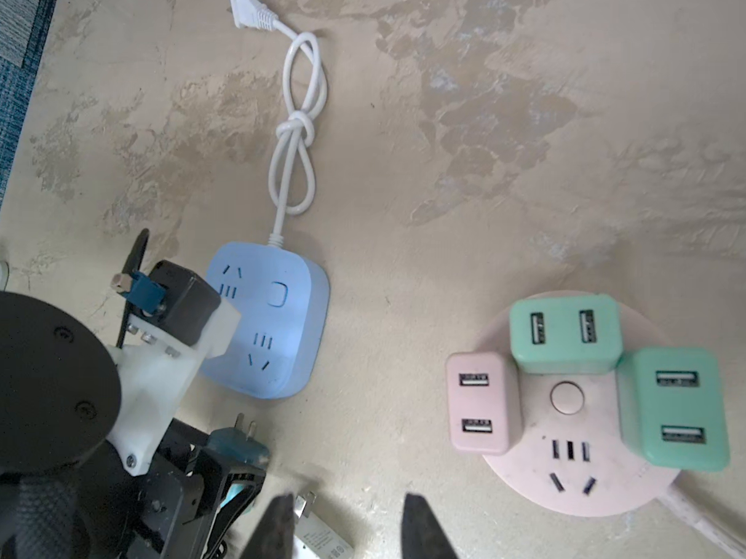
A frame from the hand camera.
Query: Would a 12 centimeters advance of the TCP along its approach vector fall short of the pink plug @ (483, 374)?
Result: no
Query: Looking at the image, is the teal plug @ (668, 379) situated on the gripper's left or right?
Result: right
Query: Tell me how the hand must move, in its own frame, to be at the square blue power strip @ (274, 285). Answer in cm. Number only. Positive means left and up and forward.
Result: (5.4, -3.9, 20.0)
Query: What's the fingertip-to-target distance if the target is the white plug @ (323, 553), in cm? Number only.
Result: 18.4
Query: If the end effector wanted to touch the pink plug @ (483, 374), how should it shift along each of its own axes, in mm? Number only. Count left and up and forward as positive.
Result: (-57, -22, 82)
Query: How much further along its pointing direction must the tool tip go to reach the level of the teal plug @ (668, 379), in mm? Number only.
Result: 61
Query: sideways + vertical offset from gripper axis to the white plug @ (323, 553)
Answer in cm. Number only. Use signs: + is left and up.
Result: (1.6, -15.7)
